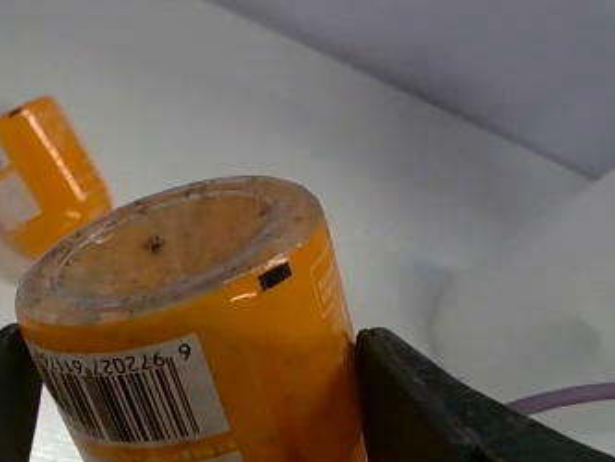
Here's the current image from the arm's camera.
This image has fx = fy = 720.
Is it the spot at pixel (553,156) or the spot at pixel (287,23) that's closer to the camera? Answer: spot at pixel (287,23)
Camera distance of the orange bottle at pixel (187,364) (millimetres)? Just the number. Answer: 110
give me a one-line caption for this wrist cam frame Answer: A black gripper holds an orange container with a barcode above a pale surface.
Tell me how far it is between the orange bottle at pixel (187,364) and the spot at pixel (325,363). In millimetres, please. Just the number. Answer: 27
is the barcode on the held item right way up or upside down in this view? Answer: Upside down
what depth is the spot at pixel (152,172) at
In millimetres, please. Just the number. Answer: 506
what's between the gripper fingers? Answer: An orange container with a barcode label is between the black fingers.
